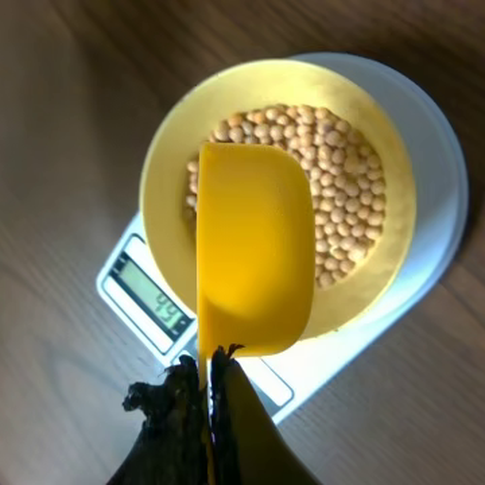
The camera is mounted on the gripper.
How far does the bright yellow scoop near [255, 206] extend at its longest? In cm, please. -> around 5.6cm
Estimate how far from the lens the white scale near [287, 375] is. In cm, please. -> around 25.1cm
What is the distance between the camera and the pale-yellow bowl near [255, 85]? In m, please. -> around 0.192m
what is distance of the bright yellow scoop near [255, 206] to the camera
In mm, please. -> around 111mm
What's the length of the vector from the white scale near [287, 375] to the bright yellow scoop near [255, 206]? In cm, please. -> around 16.9cm
